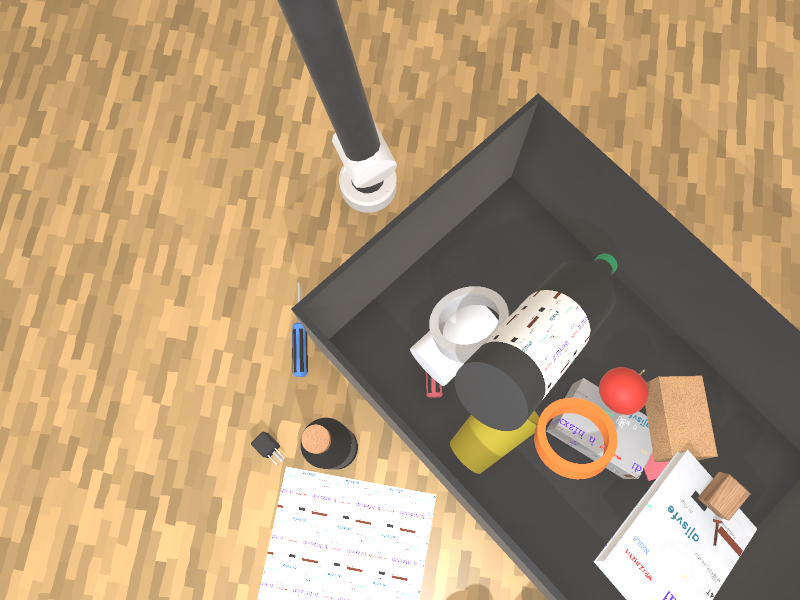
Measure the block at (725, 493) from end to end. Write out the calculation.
True span ~ 4.4 cm
Endpoints: (712, 510), (736, 480)
Apparent span = sqrt((736 - 712)**2 + (510 - 480)**2) = 38 px
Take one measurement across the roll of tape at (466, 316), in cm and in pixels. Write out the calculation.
True span ~ 9.9 cm
Endpoints: (437, 346), (492, 291)
Apparent span = sqrt((492 - 437)**2 + (346 - 291)**2) = 78 px
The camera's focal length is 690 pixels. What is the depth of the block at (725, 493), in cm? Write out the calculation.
Distance = focal length * true span / apparent span = 690 * 4.4 / 38 = 79.9 cm
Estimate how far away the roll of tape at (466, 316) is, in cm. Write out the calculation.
Distance = focal length * true span / apparent span = 690 * 9.9 / 78 = 87.6 cm
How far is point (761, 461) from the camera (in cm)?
94.1
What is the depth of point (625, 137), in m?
1.067
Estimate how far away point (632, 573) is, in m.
0.739
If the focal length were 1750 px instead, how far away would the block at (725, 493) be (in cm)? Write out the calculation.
Distance = focal length * true span / apparent span = 1750 * 4.4 / 38 = 202.6 cm
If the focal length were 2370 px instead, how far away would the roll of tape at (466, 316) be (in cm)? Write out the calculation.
Distance = focal length * true span / apparent span = 2370 * 9.9 / 78 = 300.8 cm
